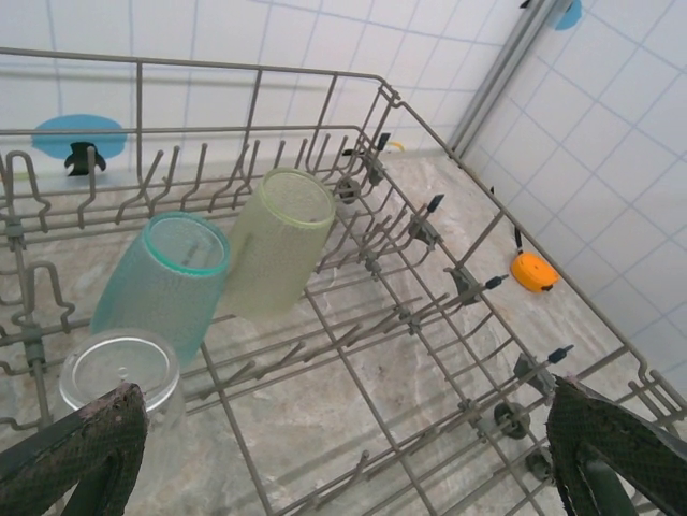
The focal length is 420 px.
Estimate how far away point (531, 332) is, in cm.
52.8
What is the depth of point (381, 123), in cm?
48.7
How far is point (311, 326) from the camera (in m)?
0.425
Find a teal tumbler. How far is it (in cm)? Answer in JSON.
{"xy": [162, 282], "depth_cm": 24.5}
